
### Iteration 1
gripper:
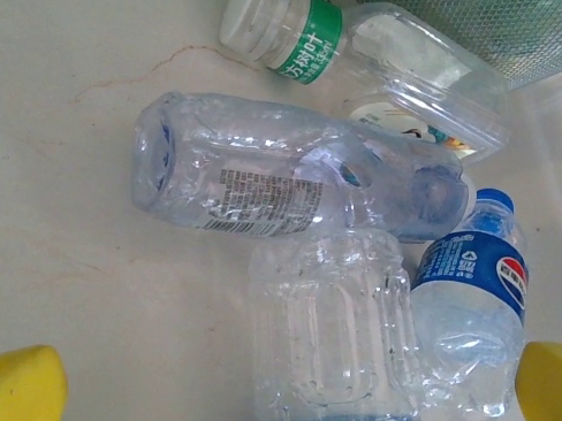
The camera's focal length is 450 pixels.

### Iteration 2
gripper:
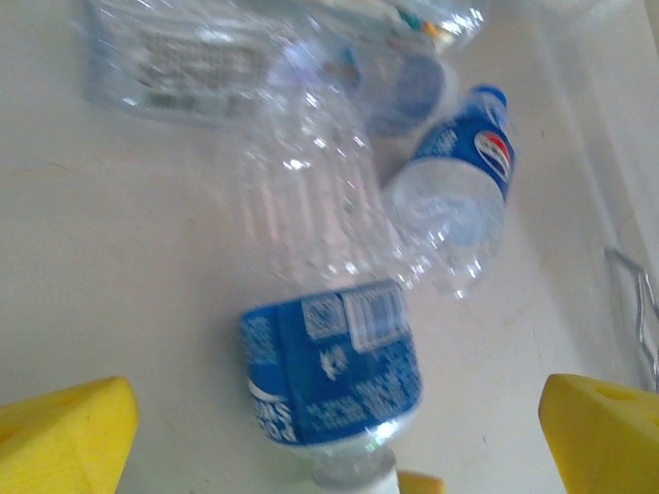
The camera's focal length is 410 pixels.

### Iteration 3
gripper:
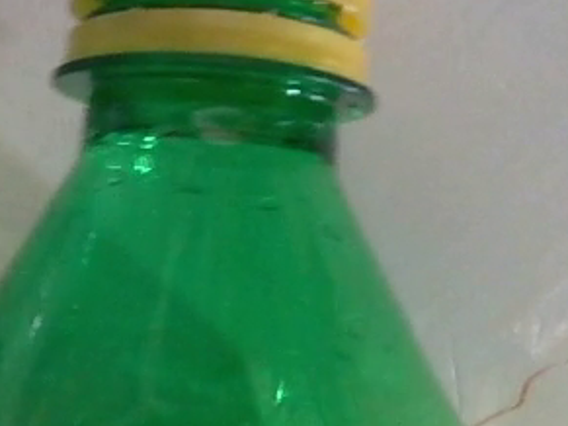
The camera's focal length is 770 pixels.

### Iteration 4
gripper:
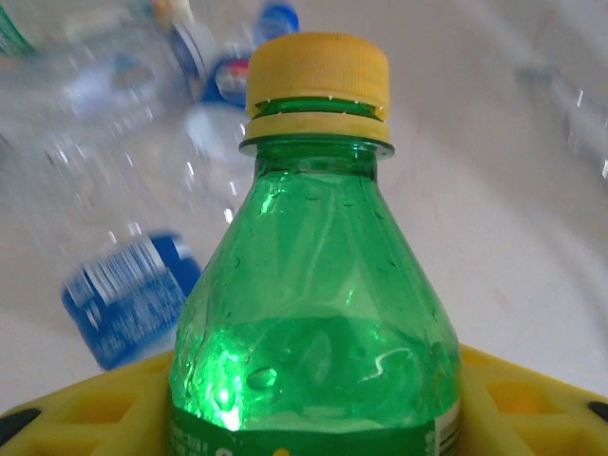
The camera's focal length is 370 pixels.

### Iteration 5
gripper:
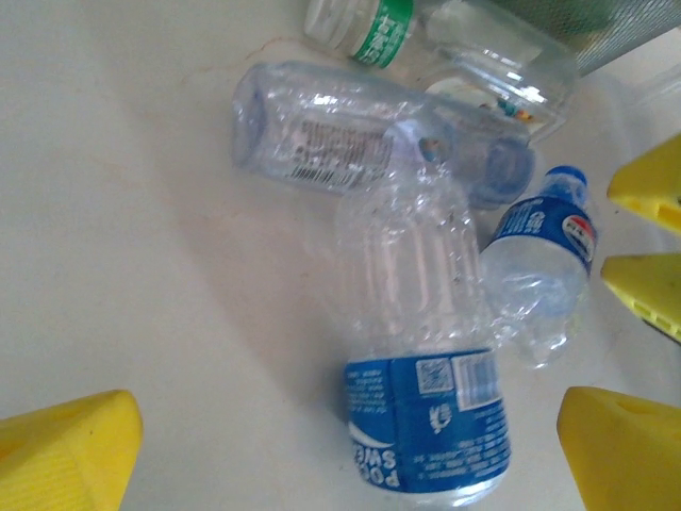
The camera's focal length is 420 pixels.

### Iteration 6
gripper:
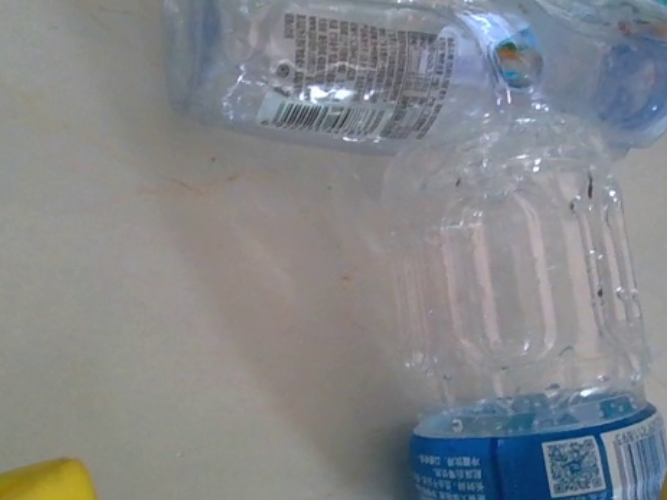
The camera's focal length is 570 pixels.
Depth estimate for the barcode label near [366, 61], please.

127 mm

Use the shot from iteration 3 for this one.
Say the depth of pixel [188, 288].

67 mm

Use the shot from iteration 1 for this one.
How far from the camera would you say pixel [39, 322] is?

146 mm

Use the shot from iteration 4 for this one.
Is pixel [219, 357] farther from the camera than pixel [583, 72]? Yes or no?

no

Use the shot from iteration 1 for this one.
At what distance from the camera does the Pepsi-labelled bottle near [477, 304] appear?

205 mm

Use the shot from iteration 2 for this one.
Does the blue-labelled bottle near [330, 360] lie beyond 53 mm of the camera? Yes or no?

yes

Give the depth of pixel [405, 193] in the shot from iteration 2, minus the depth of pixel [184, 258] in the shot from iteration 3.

118 mm

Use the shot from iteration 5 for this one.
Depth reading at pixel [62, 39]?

166 mm

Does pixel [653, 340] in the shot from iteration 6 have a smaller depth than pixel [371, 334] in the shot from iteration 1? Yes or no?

no

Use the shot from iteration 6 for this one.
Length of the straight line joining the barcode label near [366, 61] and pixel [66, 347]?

93 mm

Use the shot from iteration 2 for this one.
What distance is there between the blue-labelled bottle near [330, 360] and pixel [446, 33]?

191 mm

